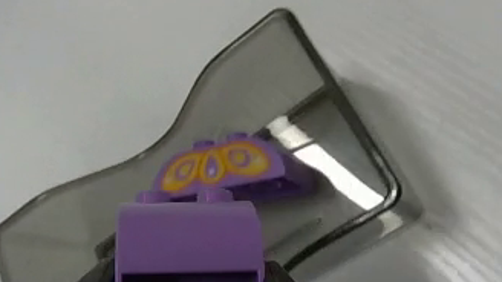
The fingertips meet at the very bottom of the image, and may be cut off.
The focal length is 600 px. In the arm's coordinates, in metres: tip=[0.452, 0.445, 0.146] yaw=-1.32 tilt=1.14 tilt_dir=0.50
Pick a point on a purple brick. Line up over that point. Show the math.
Purple brick: at (187, 279)
Where the gripper would land: (190, 275)
Offset right in the image ≈ 0.009 m
Offset up in the image ≈ -0.002 m
Image right, in the arm's axes = (cos(yaw), sin(yaw)) = (cos(-1.32), sin(-1.32)) = (0.248, -0.969)
Image up, in the arm's axes = (-sin(yaw), cos(yaw)) = (0.969, 0.248)
Move = offset right · image right + offset up · image up = 0.009 · (0.248, -0.969) + (-0.002) · (0.969, 0.248) = (0.000, -0.009) m
Target = tip + move = (0.452, 0.445) + (0.000, -0.009) = (0.452, 0.436) m
Length of the move = √(0.000² + (-0.009)²) = 0.009 m
Lined up already (within 0.02 m)? 0.009 < 0.02, so yes
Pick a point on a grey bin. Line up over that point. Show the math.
Grey bin: at (55, 241)
Where the gripper would land: (190, 275)
Offset right in the image ≈ -0.121 m
Offset up in the image ≈ 0.026 m
Image right, in the arm's axes = (cos(yaw), sin(yaw)) = (cos(-1.32), sin(-1.32)) = (0.248, -0.969)
Image up, in the arm's axes = (-sin(yaw), cos(yaw)) = (0.969, 0.248)
Move = offset right · image right + offset up · image up = -0.121 · (0.248, -0.969) + 0.026 · (0.969, 0.248) = (-0.005, 0.124) m
Target = tip + move = (0.452, 0.445) + (-0.005, 0.124) = (0.447, 0.569) m
Length of the move = √((-0.005)² + 0.124²) = 0.124 m
Lined up already (within 0.02 m)? 0.124 ≥ 0.02, so no
